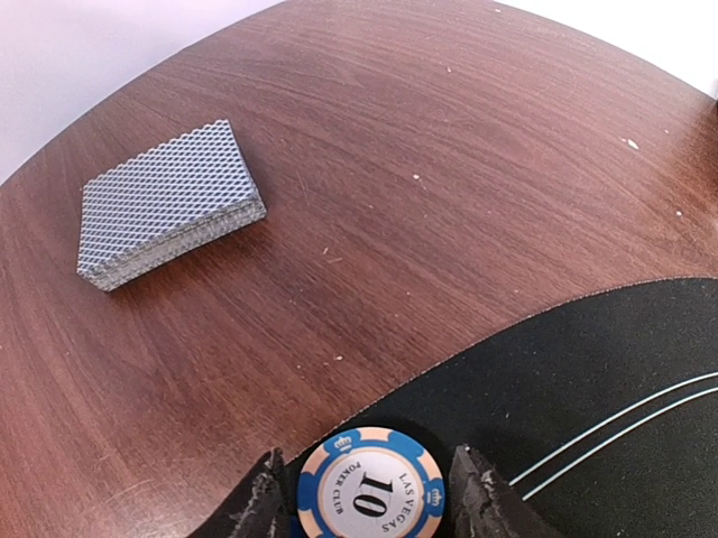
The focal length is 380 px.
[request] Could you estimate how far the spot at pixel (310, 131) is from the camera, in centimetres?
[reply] Close to 19 centimetres.
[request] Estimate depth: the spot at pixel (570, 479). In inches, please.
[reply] Estimated at 4 inches.
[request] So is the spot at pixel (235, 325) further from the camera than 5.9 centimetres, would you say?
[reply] yes
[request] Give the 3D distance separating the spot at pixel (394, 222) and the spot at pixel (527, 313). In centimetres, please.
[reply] That's roughly 6 centimetres.
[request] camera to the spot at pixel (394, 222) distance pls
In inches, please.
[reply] The depth is 6 inches.
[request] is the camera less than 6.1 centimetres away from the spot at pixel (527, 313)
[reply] no
